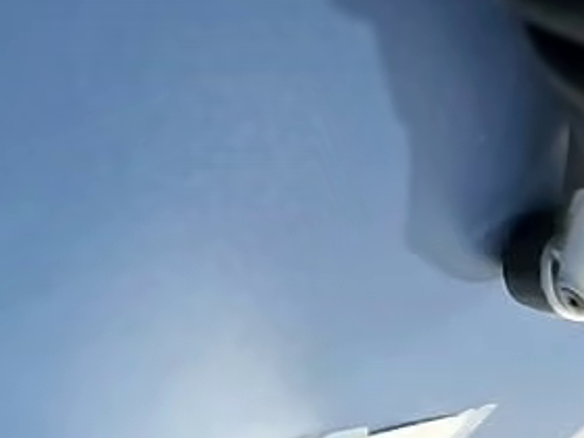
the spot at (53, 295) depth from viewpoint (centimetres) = 9.2
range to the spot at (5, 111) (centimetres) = 7.5
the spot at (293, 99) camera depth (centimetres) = 8.8
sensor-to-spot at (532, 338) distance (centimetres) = 14.5
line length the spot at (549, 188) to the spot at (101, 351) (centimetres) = 8.0
